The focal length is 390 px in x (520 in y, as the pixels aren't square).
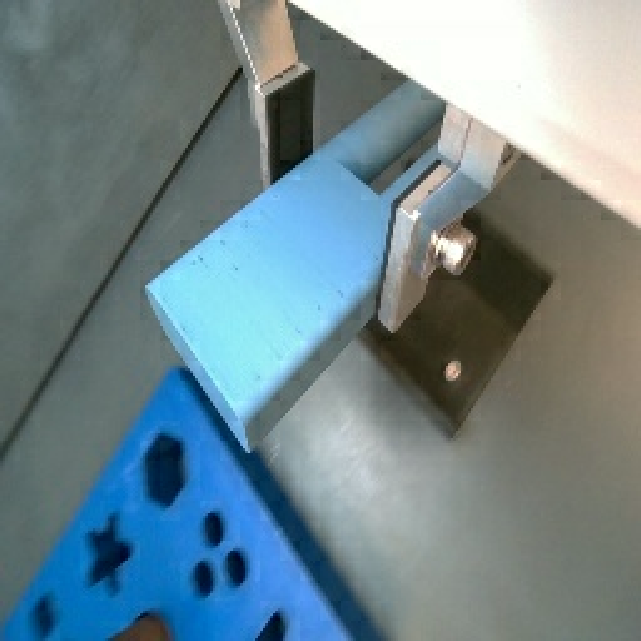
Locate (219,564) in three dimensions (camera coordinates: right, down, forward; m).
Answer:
(-0.067, 0.129, 0.278)

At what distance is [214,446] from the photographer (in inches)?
11.55

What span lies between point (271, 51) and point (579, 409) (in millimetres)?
267

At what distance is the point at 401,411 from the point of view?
12.03 inches

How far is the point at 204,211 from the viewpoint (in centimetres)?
39.3

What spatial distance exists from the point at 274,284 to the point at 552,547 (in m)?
0.251

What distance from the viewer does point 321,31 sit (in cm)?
38.5

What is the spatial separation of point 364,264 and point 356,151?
0.051m

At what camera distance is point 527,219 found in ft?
0.986

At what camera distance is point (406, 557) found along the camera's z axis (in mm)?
288

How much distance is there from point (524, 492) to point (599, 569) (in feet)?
0.175

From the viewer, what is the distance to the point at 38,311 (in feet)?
1.297

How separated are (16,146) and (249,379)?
0.373 meters

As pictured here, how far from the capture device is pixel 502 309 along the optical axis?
0.285m

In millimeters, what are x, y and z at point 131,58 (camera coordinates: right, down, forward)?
(-172, -187, 367)

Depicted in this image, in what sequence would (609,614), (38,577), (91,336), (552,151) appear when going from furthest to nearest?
(91,336) > (38,577) > (609,614) > (552,151)

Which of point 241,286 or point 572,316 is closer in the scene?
point 241,286

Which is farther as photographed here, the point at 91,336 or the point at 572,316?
the point at 91,336

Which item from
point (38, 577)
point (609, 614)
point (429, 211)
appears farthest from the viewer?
point (38, 577)

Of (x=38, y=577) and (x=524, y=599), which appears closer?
(x=524, y=599)

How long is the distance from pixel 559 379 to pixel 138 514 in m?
0.323

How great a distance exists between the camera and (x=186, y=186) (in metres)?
0.404

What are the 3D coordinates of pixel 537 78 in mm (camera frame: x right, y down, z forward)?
(35, -29, 60)
